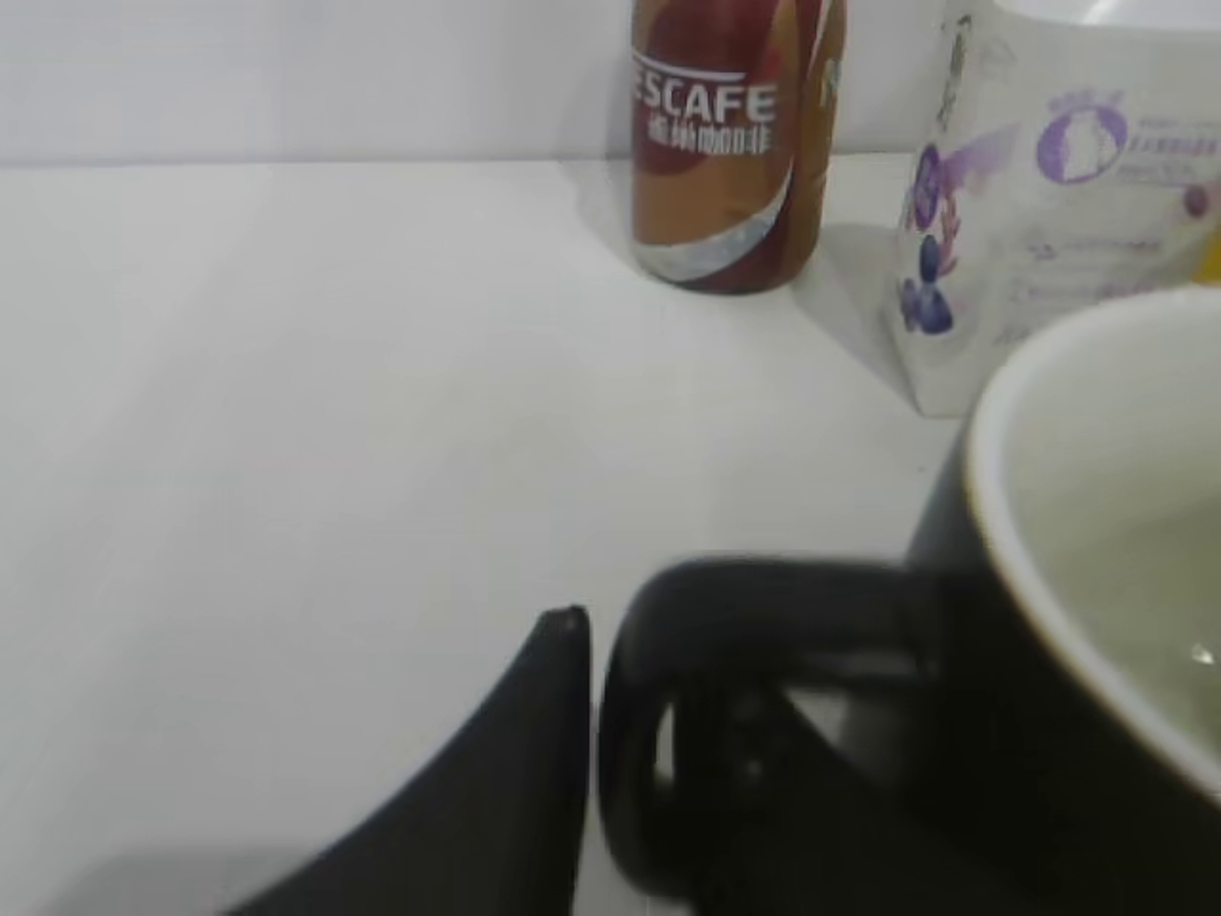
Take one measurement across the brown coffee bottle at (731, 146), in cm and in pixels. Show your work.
True size ~ 5.3 cm
Opposite edges: (634, 146), (828, 146)
Apparent size = 828 - 634 = 194 px
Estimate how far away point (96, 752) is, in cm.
15.4
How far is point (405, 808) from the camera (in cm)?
7.4
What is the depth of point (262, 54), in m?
0.327
